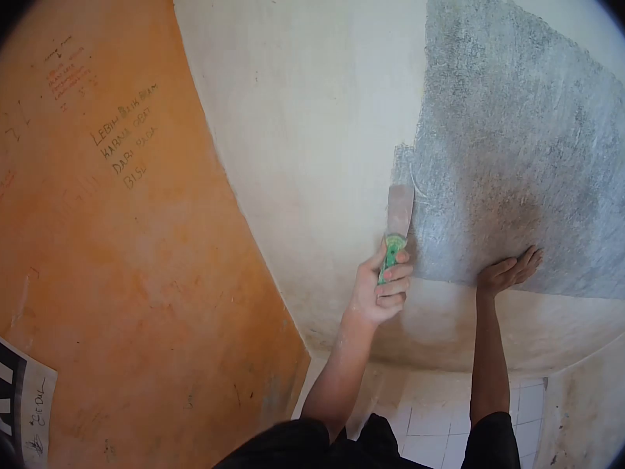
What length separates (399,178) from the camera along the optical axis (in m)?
0.343

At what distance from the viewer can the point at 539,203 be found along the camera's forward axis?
26.3 centimetres

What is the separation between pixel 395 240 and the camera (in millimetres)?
342

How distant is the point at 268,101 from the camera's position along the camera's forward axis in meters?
0.304

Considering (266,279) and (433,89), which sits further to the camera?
(266,279)

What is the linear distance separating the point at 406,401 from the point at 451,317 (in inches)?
38.54

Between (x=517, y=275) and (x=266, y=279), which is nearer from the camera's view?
(x=517, y=275)

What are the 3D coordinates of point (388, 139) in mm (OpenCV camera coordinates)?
(103, -130, 300)

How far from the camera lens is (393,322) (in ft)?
2.482

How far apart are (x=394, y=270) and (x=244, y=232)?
347mm

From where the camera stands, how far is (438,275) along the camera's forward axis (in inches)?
18.97

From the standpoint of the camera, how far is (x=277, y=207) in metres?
0.467

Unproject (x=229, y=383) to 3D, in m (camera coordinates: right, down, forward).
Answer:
(-0.218, 0.386, 0.515)

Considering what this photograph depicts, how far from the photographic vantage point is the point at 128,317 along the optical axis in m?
0.246

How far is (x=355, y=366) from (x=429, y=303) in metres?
0.370

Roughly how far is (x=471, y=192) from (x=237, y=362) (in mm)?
653

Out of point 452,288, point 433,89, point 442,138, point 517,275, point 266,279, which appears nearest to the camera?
point 433,89

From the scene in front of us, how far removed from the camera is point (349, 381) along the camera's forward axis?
13.32 inches

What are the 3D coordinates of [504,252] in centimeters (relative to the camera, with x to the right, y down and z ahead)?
(38.2, 3.1, 36.5)

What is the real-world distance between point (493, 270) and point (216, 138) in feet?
1.945

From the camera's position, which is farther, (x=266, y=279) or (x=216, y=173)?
(x=266, y=279)

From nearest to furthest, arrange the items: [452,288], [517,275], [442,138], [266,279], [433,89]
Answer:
[433,89] → [442,138] → [517,275] → [452,288] → [266,279]

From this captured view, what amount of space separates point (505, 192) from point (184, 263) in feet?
1.748
